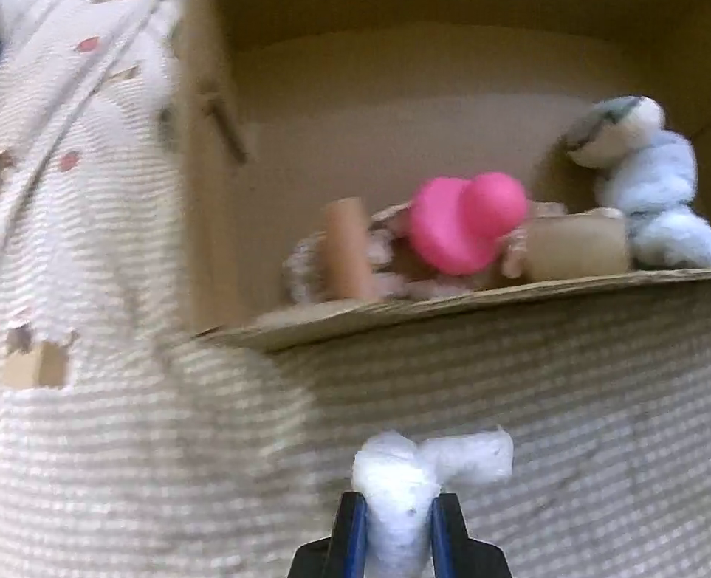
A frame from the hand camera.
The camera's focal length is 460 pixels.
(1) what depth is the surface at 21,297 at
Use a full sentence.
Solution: From where the picture was taken, the surface at 21,297 is about 228 millimetres away.
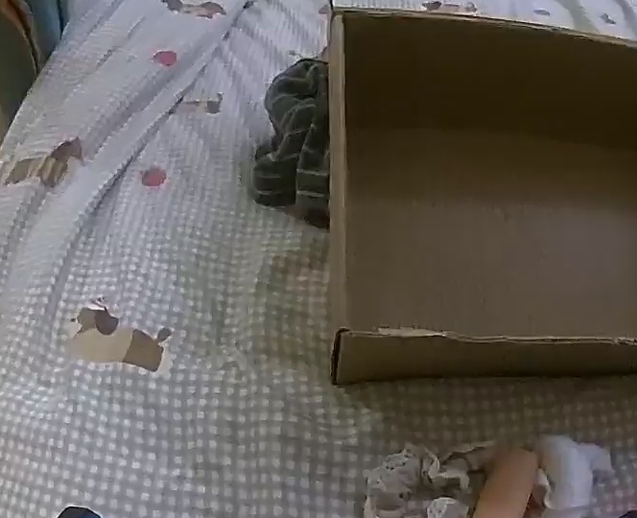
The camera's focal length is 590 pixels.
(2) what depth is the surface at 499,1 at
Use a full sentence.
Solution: From where the picture was taken, the surface at 499,1 is about 818 millimetres away.
